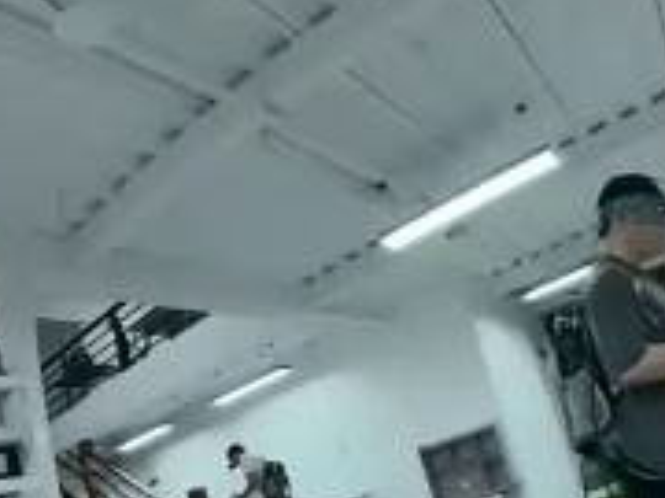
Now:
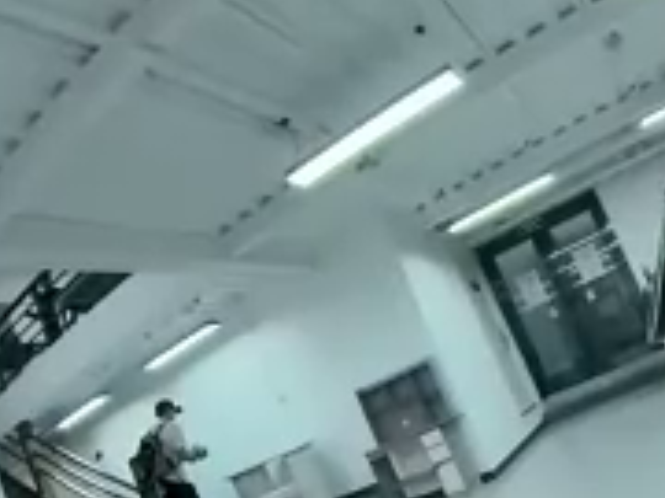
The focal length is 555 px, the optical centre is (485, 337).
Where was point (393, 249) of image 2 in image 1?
[468, 311]
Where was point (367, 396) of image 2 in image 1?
[429, 454]
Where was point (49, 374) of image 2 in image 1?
[118, 399]
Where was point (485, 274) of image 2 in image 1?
[553, 342]
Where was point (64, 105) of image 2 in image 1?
[176, 151]
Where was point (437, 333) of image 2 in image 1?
[504, 398]
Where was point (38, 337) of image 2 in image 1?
[111, 361]
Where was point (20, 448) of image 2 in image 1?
[79, 464]
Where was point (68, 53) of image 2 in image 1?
[186, 103]
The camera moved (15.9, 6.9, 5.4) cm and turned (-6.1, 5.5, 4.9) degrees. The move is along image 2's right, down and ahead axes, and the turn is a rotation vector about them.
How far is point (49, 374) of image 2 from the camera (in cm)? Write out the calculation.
Match in image 1: (118, 399)
Lens distortion: too large to triangulate
Estimated depth ≈ 504.8 cm
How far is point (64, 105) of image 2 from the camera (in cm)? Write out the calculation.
Match in image 1: (176, 151)
Lens distortion: too large to triangulate
Estimated depth ≈ 215.3 cm
